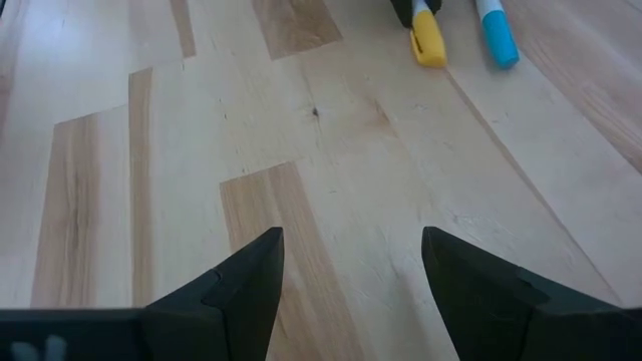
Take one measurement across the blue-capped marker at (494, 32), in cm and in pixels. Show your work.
Real size: about 1.2 cm
Endpoints: (486, 36), (509, 28)
Size in the image = sqrt((509 - 486)^2 + (36 - 28)^2) = 24 px
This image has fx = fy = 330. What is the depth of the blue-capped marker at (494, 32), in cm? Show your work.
Depth = focal length * real size / size in the image = 330 * 1.2 / 24 = 16.5 cm
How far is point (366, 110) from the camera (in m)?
0.17
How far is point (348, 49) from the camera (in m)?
0.20
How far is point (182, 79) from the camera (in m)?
0.20
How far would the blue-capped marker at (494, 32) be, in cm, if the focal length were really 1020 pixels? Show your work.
Depth = focal length * real size / size in the image = 1020 * 1.2 / 24 = 51.0 cm
